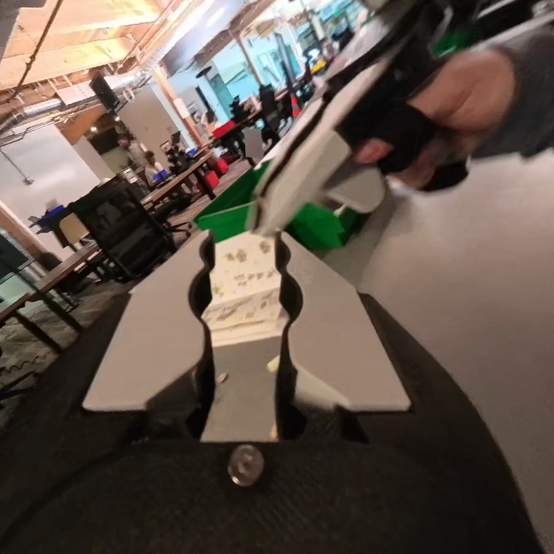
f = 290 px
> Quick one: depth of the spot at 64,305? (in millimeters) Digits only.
4401
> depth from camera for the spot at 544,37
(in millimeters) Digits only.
162
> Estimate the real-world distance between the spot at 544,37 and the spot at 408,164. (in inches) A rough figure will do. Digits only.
4
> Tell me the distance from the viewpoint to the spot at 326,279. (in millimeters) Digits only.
103
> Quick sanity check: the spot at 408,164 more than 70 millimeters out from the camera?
Yes.
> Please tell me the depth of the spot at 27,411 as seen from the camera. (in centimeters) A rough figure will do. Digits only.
6
